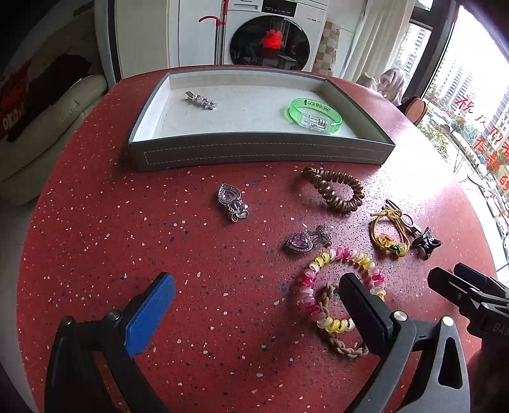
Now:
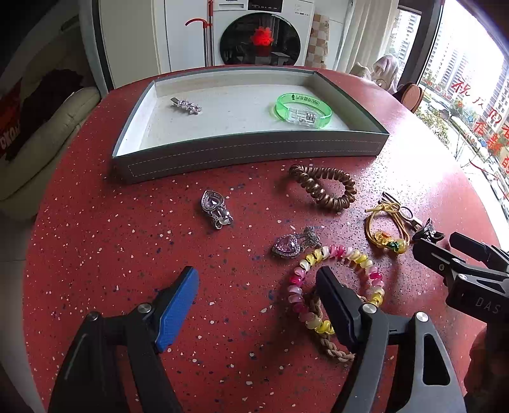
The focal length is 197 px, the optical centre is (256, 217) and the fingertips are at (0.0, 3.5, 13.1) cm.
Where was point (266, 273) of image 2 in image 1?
[279, 266]
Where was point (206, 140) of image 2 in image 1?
[223, 135]
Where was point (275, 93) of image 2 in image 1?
[288, 97]
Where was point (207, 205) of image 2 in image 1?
[223, 198]
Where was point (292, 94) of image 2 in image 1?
[305, 99]
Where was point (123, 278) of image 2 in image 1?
[133, 266]
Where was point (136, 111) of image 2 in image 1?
[152, 100]
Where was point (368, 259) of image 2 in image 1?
[372, 261]
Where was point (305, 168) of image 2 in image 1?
[318, 171]
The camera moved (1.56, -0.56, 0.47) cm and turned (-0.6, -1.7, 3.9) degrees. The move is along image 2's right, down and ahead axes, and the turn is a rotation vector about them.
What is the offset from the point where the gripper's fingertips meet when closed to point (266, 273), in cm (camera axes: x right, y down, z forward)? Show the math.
In image 1: (279, 266)
Lens distortion: small
With the camera's turn undone = (279, 266) rotated by (0.6, 1.7, -3.9) degrees = (288, 262)
Disparity in x = 288 − 266 = 22 px
Pixels from centre = 288 − 256 = 32 px
Depth = (focal length × move right − pixels from centre × move ahead) / disparity = (197 × 1.56 − 32 × 0.47) / 22 = (307.32 − 15.04) / 22 = 292.28 / 22 = 13.3 cm
Right of the camera = (x − centre x) × depth / focal length = (266 − 256) × 13.3 / 197 = 0.7 cm
Down from the camera = (y − centre y) × depth / focal length = (273 − 217) × 13.3 / 197 = 3.8 cm
Offset = (right, down, depth) − fingertips = (0.7, 3.8, 13.3) − (0.0, 3.5, 13.1) = (0.7, 0.3, 0.2) cm
If I closed now, would that point be between the fingertips? yes
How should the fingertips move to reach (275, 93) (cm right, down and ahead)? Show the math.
In image 1: (288, 97)
Lens distortion: too large to triangulate
Depth ≈ 26.5 cm
Right of the camera ≈ 2.9 cm
Down from the camera ≈ -19.5 cm
Offset = (right, down, depth) − fingertips = (2.9, -19.5, 26.5) − (0.0, 3.5, 13.1) = (2.9, -23.0, 13.4) cm
If I closed now, would that point be between the fingertips? no
